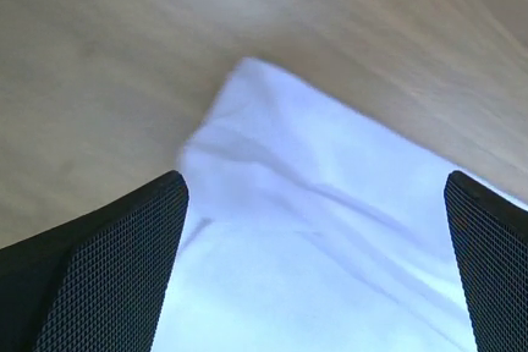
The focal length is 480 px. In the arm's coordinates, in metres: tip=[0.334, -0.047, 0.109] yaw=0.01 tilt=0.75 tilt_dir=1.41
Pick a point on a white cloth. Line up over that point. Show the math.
White cloth: pixel (314, 295)
Spot straight below the gripper: (291, 134)
Error right in the picture ≈ 0.010 m
Error up in the picture ≈ -0.088 m
Picture right, in the arm's axes = (cos(yaw), sin(yaw)) = (cos(0.01), sin(0.01)) = (1.000, 0.010)
Picture up, in the arm's axes = (-sin(yaw), cos(yaw)) = (-0.010, 1.000)
Move = error right * picture right + error up * picture up = 0.010 * (1.000, 0.010) + (-0.088) * (-0.010, 1.000) = (0.011, -0.088) m
Goal = tip + move = (0.334, -0.047) + (0.011, -0.088) = (0.345, -0.135) m
Length of the move = sqrt(0.011^2 + (-0.088)^2) = 0.089 m
Lined up before the move (within 0.02 m)? 0.089 >= 0.02, so no
